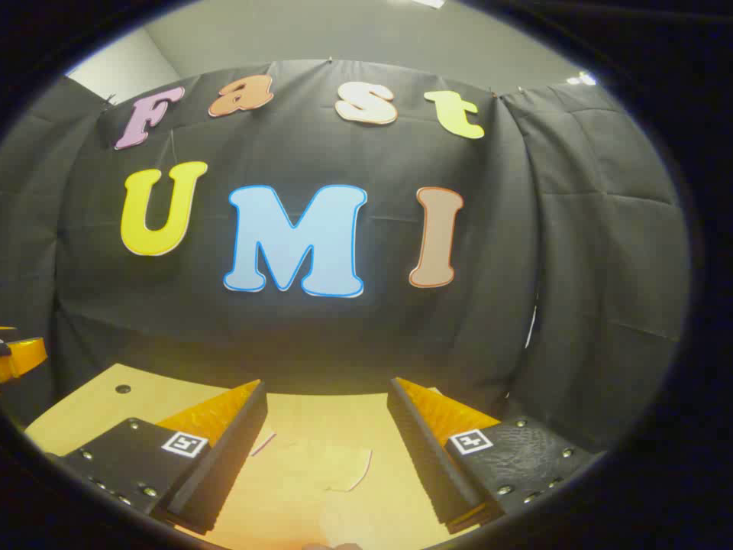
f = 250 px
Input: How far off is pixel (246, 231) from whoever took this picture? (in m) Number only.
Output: 0.681
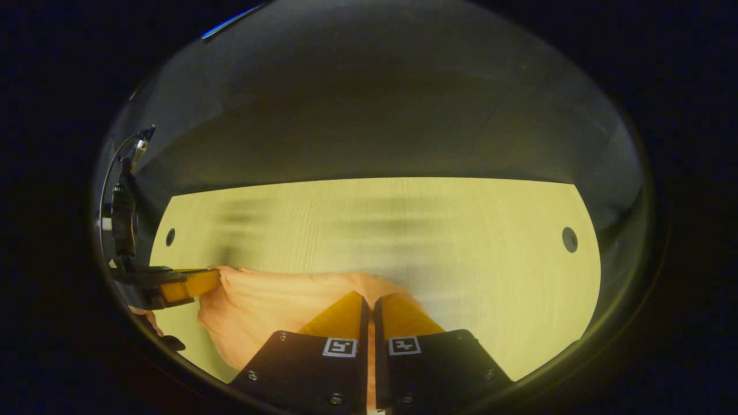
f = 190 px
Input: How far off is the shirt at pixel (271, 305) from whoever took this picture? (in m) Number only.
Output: 0.201
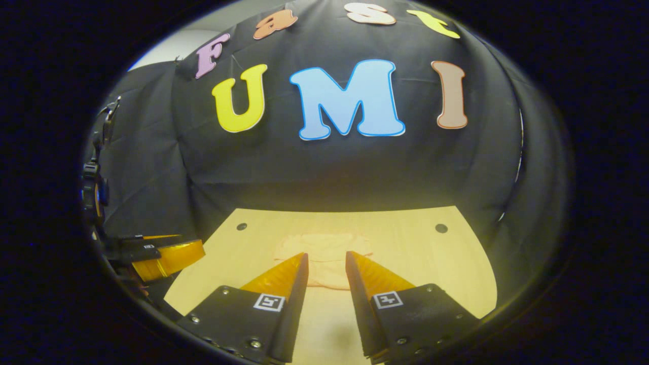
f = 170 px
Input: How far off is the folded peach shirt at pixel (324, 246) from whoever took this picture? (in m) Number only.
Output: 0.546
